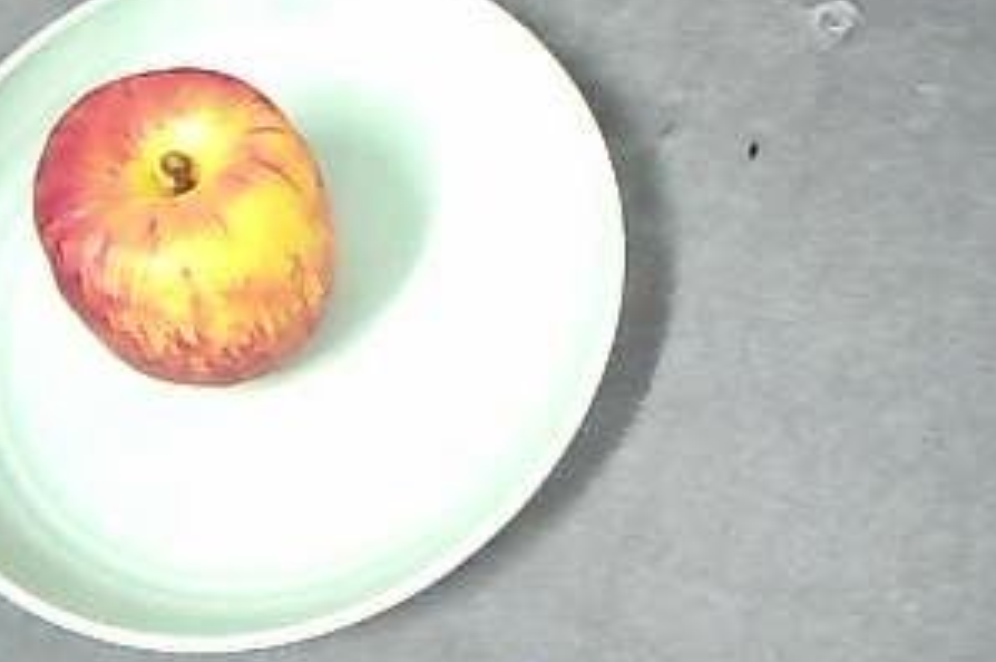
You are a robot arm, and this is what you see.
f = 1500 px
Q1. Which of the two, the green plate at (148, 513) or the apple, is physically smaller?
A1. apple

Q2. The apple is the goal: which vertical direction on screen gets the green plate at (148, 513) there?
A2. up

Q3. Move the apple, not the camera: which way, horizontally, gets it centred in the image?
A3. right

